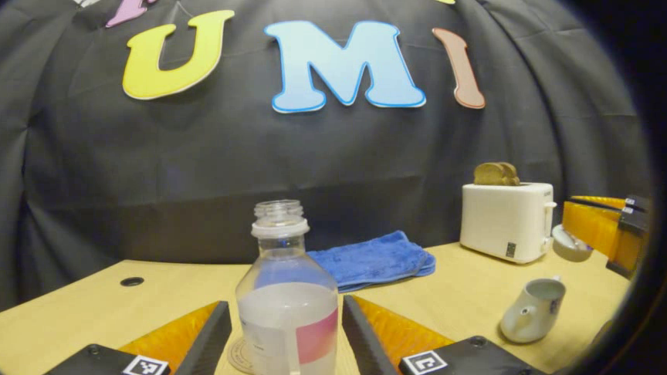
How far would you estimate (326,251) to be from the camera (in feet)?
1.732

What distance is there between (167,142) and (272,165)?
267 mm

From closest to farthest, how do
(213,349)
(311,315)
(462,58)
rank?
(213,349) < (311,315) < (462,58)

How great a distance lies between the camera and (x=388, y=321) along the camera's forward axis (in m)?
0.112

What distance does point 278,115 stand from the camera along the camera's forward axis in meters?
0.517

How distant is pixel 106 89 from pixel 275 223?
767mm

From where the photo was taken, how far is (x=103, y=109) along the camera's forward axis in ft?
1.426

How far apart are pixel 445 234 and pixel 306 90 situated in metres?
0.537

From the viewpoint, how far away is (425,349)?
0.260 feet

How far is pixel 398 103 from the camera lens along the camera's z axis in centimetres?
55.9

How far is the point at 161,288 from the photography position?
0.374 meters

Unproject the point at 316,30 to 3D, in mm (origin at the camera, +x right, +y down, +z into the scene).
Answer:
(-17, -468, 527)

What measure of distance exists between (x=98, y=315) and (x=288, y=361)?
396mm

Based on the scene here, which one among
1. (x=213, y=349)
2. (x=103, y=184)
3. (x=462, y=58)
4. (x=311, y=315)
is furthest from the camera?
(x=462, y=58)

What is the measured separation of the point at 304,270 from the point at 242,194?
428 mm

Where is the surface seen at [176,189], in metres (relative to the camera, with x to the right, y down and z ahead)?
(-0.360, 0.003, 0.487)

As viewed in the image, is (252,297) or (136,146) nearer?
(252,297)

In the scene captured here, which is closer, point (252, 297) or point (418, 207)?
point (252, 297)

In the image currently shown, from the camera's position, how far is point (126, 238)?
0.473 meters

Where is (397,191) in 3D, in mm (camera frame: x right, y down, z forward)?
(154, 10, 574)

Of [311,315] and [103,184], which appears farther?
[103,184]

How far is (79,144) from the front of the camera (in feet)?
1.367
